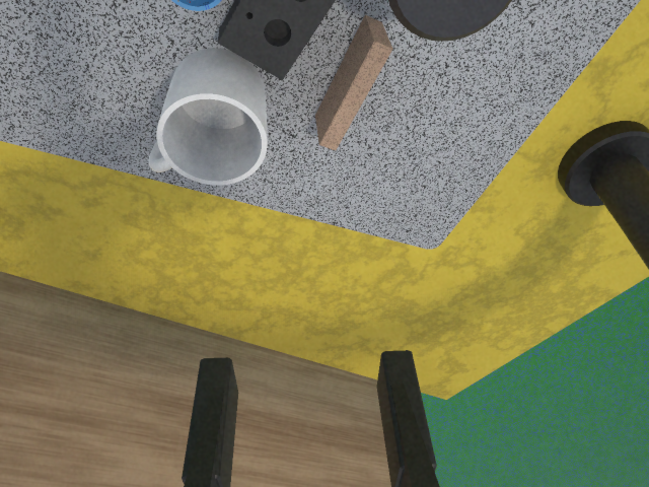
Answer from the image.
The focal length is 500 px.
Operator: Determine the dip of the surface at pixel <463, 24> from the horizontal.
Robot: about 0 degrees
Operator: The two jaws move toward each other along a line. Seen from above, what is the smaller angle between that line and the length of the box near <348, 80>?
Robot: about 66 degrees
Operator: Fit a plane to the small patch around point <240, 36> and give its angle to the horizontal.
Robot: about 0 degrees
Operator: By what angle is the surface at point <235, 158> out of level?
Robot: about 89 degrees
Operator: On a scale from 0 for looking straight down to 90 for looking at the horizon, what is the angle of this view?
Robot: about 46 degrees
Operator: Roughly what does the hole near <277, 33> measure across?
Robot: about 19 mm
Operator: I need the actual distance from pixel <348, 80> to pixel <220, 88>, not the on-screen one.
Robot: about 95 mm
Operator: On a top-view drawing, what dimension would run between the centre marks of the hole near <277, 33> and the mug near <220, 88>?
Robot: about 76 mm
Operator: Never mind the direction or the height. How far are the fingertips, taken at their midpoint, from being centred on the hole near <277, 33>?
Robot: about 28 mm
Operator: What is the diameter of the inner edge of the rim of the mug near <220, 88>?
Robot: about 69 mm
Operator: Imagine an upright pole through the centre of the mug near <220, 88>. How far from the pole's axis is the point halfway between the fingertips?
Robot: about 101 mm
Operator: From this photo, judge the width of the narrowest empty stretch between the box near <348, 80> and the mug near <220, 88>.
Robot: about 43 mm
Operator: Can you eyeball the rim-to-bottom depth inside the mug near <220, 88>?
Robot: about 69 mm
